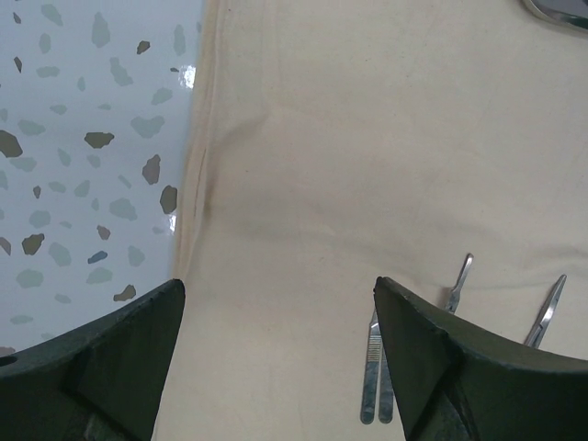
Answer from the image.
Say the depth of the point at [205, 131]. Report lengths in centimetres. Close to 23.9 centimetres.
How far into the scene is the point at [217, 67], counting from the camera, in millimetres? The camera is 229 millimetres from the point at [217, 67].
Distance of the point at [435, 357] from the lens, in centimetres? 8.7 centimetres.
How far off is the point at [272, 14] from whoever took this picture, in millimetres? Roughly 222 millimetres.
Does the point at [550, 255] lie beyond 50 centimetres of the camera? no
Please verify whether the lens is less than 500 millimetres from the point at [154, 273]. yes
